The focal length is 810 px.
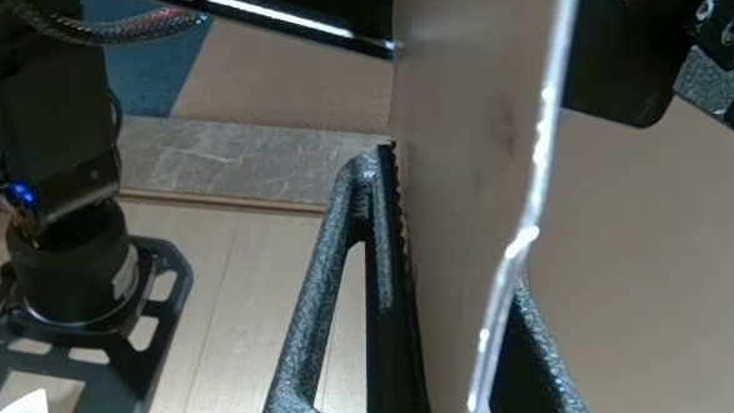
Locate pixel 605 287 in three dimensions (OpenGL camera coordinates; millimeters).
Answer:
(264, -91, -908)

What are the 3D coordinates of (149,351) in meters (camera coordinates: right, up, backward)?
(-0.147, -0.098, -0.532)

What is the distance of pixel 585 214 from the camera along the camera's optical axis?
1005 mm

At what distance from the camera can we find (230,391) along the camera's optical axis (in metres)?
1.21

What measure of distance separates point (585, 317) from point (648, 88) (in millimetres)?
848

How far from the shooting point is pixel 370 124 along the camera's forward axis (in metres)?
1.69

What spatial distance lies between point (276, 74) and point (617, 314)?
1.17 m

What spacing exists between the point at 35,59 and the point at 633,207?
0.62 m

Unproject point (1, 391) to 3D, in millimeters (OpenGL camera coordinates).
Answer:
(-233, -118, -497)

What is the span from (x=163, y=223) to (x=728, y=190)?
110.6 cm

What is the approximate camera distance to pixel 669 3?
0.17 m

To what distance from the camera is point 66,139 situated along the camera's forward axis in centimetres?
43.3

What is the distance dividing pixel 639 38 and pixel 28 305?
45.6cm

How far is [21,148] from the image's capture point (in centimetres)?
41.9

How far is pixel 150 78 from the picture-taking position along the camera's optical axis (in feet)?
6.12

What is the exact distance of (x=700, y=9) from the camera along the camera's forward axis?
163 millimetres

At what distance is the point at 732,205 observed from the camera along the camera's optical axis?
23.91 inches

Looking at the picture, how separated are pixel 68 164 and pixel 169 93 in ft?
4.62
